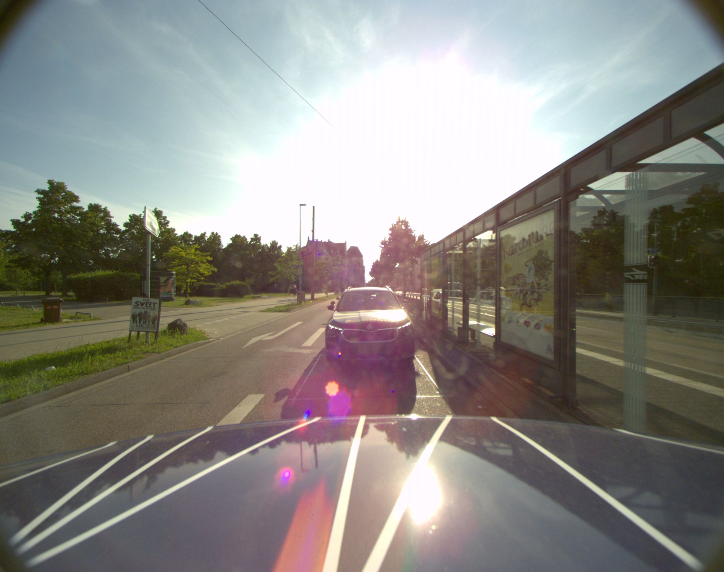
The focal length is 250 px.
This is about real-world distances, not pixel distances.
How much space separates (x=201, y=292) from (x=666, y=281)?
51509 mm

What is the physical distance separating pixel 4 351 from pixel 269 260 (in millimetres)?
54246

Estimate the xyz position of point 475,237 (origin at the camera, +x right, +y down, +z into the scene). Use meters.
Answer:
(2.12, -0.97, 4.79)

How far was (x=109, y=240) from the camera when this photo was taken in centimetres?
3395

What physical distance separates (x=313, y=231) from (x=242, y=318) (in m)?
18.9

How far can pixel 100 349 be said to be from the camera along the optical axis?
634 centimetres

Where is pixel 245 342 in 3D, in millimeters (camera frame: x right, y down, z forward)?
(-3719, 1689, 8009)

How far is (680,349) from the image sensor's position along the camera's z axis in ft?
23.2

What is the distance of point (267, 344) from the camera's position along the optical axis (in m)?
7.71

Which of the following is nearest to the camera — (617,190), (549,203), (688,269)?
(617,190)

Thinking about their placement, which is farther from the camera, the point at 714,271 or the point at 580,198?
the point at 714,271

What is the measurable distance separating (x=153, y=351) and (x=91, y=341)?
2.88 meters

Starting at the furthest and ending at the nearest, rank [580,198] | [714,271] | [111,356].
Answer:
[714,271]
[111,356]
[580,198]

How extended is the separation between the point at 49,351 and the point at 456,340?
10.3 m

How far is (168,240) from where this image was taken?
39.6 m

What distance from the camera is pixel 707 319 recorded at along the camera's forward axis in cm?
1032

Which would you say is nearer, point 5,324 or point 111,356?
point 111,356

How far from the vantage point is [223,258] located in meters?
49.1

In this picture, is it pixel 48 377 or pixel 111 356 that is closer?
pixel 48 377

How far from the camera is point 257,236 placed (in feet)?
188

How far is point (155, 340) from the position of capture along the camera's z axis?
719cm

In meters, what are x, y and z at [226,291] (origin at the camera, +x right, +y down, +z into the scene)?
(-18.67, 0.36, 34.70)

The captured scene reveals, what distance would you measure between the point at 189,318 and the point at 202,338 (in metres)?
5.20
